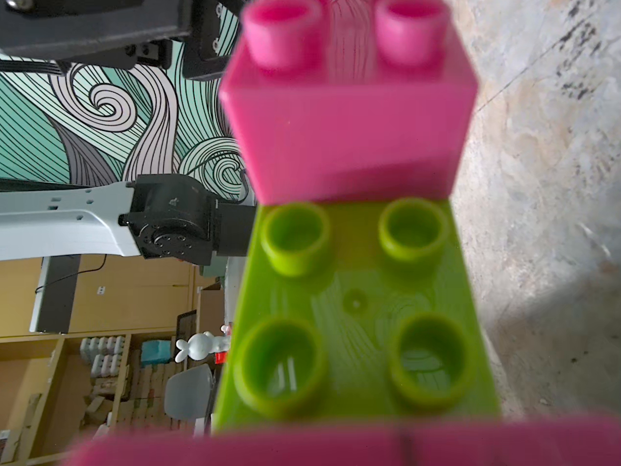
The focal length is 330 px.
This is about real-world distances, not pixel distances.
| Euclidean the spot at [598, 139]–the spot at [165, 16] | 16 cm |
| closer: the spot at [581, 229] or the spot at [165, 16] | the spot at [581, 229] |
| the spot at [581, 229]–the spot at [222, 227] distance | 39 cm |
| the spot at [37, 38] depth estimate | 15 cm |
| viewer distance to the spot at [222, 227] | 43 cm |
